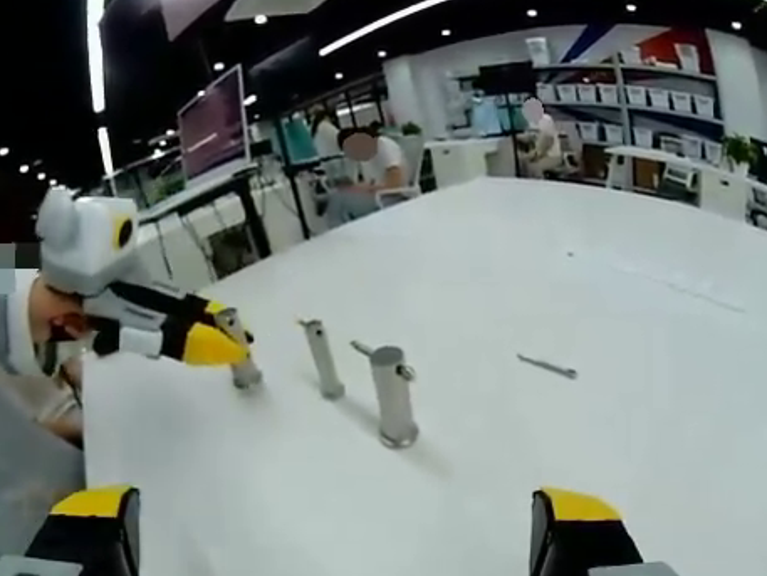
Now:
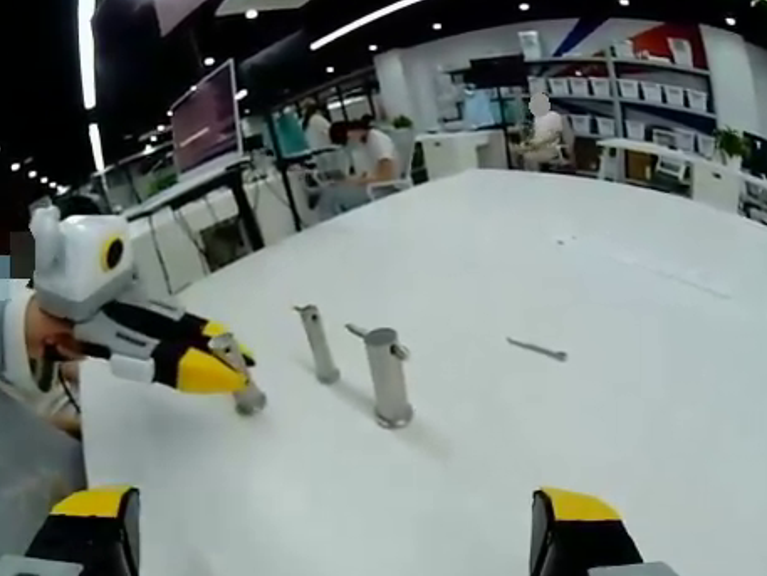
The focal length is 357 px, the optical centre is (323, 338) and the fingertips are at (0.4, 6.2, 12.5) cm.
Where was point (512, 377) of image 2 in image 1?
[518, 392]
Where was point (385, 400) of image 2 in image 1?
[390, 420]
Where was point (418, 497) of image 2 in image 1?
[422, 519]
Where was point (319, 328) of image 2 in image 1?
[324, 342]
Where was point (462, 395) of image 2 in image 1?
[469, 413]
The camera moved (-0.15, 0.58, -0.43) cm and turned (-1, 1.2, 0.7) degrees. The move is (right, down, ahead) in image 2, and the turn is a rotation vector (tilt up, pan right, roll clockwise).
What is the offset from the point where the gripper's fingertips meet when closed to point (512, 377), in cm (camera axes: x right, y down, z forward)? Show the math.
Match in image 1: (518, 392)
Lens distortion: too large to triangulate
Depth by eye ≈ 23.0 cm
Right of the camera ≈ 13.5 cm
Down from the camera ≈ 2.9 cm
Offset = (right, down, depth) - fingertips = (13.5, 2.9, 23.0) - (0.4, 6.2, 12.5) = (13.1, -3.3, 10.5) cm
Between the fingers? no
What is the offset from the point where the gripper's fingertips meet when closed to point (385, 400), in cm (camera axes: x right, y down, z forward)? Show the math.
Match in image 1: (390, 420)
Lens distortion: too large to triangulate
Depth by eye ≈ 21.6 cm
Right of the camera ≈ 3.8 cm
Down from the camera ≈ 3.9 cm
Offset = (right, down, depth) - fingertips = (3.8, 3.9, 21.6) - (0.4, 6.2, 12.5) = (3.4, -2.3, 9.1) cm
Between the fingers? no
